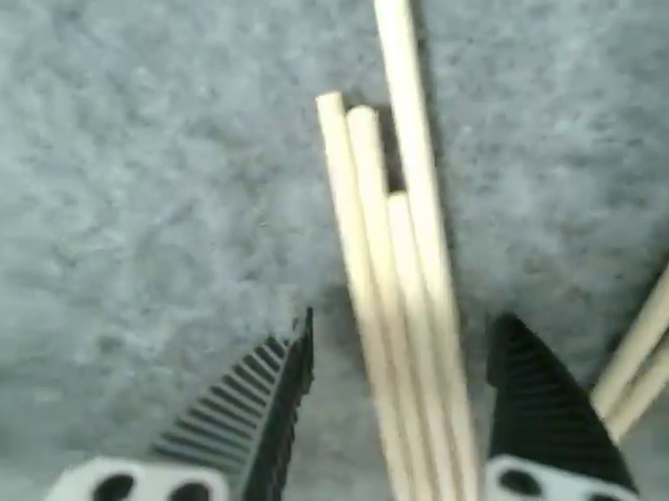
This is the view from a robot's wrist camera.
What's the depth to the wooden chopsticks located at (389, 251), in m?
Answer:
0.111 m.
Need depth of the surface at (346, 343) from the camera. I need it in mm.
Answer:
134 mm.
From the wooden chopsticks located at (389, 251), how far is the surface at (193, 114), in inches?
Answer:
2.2 in.
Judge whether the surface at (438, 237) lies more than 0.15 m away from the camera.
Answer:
No.
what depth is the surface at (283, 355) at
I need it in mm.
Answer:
112 mm.
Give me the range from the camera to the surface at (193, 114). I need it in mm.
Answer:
108 mm.
